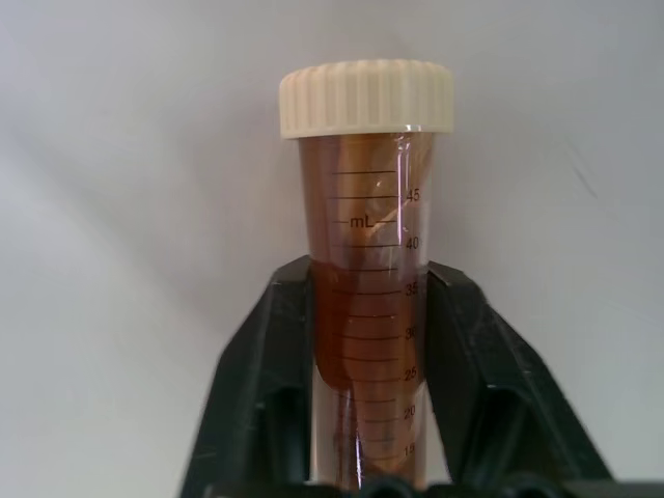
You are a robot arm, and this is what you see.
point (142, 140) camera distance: 9.4 cm
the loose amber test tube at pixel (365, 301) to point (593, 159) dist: 6.5 cm
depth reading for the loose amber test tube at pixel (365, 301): 8.2 cm
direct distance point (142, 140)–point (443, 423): 8.9 cm
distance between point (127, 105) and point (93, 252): 3.8 cm
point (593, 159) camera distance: 9.6 cm
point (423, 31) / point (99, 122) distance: 7.5 cm
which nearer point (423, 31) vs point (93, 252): Point (423, 31)
